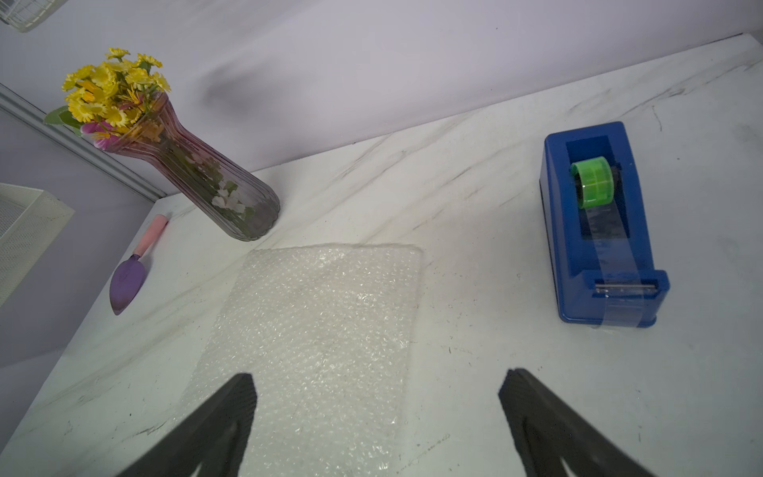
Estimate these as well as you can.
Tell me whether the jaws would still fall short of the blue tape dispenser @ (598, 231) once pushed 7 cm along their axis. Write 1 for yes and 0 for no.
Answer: 1
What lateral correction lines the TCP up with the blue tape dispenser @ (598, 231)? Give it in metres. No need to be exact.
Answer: 0.16 m to the right
